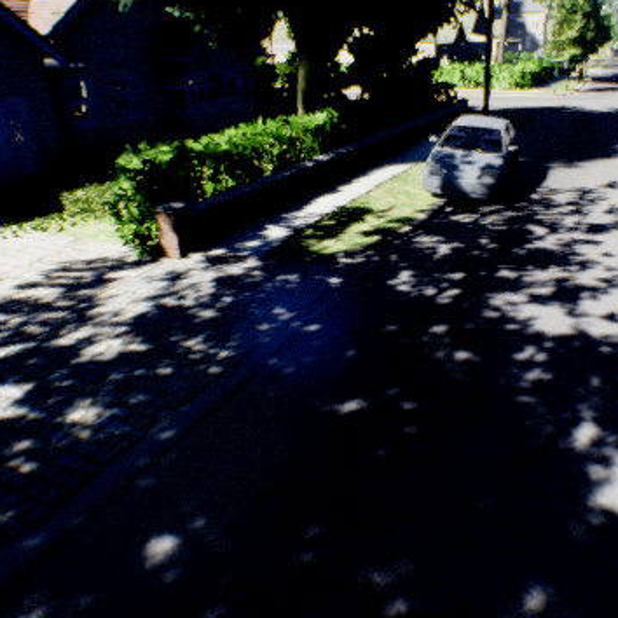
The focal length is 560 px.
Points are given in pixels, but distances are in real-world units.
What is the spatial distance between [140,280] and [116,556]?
221 inches

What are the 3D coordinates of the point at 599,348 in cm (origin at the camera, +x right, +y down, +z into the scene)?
(367, 50, 675)

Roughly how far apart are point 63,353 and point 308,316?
10.1ft

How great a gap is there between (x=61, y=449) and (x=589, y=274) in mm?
7668

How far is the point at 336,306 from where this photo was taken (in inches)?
327

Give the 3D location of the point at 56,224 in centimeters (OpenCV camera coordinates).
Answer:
(-541, -194, 1293)

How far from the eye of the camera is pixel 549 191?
13.3 meters

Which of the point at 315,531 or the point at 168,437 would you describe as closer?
the point at 315,531

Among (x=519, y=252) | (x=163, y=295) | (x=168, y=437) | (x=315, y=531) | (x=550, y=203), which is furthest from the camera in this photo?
(x=550, y=203)

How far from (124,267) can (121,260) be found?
15.7 inches

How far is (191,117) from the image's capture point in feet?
73.7

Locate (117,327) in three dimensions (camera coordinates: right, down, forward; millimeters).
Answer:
(-2549, 188, 8183)

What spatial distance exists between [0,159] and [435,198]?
12348 millimetres

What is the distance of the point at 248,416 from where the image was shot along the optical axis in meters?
6.19

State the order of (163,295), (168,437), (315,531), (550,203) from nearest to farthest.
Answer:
(315,531) → (168,437) → (163,295) → (550,203)

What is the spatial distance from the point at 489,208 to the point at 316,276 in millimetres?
5324

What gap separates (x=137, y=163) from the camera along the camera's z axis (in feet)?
33.8

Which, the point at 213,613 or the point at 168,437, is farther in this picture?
the point at 168,437

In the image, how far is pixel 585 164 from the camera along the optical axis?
1571 cm

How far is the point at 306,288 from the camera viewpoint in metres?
8.89

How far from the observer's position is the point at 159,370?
7.09 meters

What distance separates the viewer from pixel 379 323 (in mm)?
7740

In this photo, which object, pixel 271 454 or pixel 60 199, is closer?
pixel 271 454
